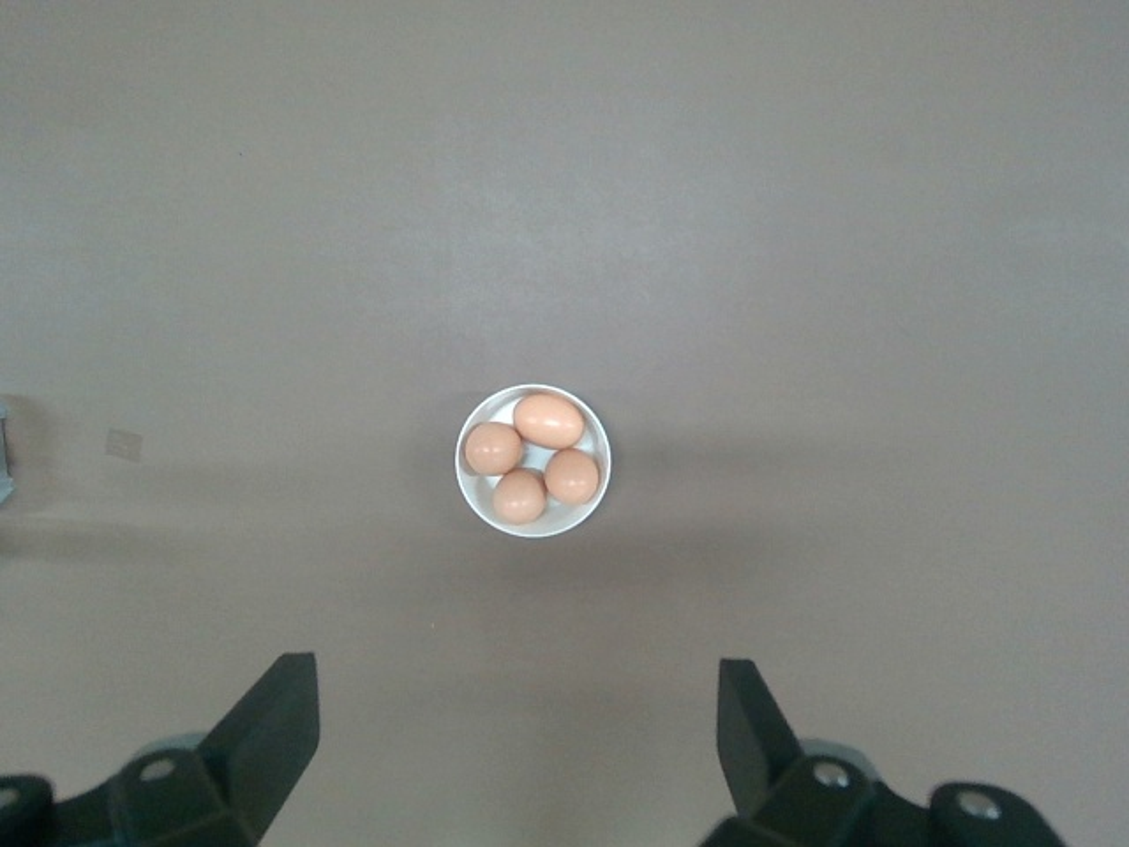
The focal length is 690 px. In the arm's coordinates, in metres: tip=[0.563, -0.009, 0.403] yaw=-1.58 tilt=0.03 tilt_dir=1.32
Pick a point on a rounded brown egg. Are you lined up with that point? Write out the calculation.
Rounded brown egg: at (570, 472)
Spot straight below the gripper: (563, 450)
Gap right in the image ≈ 0.006 m
Gap up in the image ≈ -0.015 m
Image right, in the arm's axes = (cos(yaw), sin(yaw)) = (cos(-1.58), sin(-1.58)) = (-0.009, -1.000)
Image up, in the arm's axes = (-sin(yaw), cos(yaw)) = (1.000, -0.009)
Move = gap right × image right + gap up × image up = 0.006 × (-0.009, -1.000) + (-0.015) × (1.000, -0.009) = (-0.015, -0.006) m
Goal = tip + move = (0.563, -0.009) + (-0.015, -0.006) = (0.548, -0.015) m
Distance to move = √((-0.015)² + (-0.006)²) = 0.016 m
Lined up (within 0.02 m)? 0.016 < 0.02, so yes
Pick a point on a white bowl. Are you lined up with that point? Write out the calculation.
White bowl: at (558, 519)
Spot straight below the gripper: (563, 450)
Gap right in the image ≈ -0.005 m
Gap up in the image ≈ -0.054 m
Image right, in the arm's axes = (cos(yaw), sin(yaw)) = (cos(-1.58), sin(-1.58)) = (-0.009, -1.000)
Image up, in the arm's axes = (-sin(yaw), cos(yaw)) = (1.000, -0.009)
Move = gap right × image right + gap up × image up = -0.005 × (-0.009, -1.000) + (-0.054) × (1.000, -0.009) = (-0.054, 0.005) m
Goal = tip + move = (0.563, -0.009) + (-0.054, 0.005) = (0.509, -0.004) m
Distance to move = √((-0.054)² + 0.005²) = 0.054 m
Lined up (within 0.02 m)? 0.054 ≥ 0.02, so no
